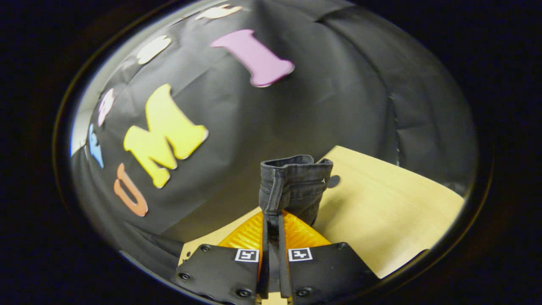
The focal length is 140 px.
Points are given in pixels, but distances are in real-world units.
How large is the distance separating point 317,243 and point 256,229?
49 millimetres

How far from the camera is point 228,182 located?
0.54 metres

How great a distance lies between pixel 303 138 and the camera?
52.9 centimetres

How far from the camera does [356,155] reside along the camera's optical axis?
0.42 m

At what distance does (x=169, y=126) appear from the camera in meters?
0.41

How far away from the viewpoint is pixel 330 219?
1.016ft

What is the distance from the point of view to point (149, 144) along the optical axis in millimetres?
417

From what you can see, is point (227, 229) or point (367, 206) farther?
point (227, 229)

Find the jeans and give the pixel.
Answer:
[294,182]

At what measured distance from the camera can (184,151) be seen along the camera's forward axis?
18.06 inches

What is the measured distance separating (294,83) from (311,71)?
0.11 m

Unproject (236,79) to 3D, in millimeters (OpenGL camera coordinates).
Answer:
(-105, 339, -389)

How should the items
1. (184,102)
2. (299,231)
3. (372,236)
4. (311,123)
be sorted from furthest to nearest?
(311,123), (184,102), (372,236), (299,231)

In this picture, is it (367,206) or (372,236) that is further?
(367,206)

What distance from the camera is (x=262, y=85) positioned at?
411 mm

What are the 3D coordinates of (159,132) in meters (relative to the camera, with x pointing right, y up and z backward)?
(-0.419, 0.149, -0.412)

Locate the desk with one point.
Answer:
(389, 216)

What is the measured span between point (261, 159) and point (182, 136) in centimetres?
32.1

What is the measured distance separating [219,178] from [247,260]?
0.50m
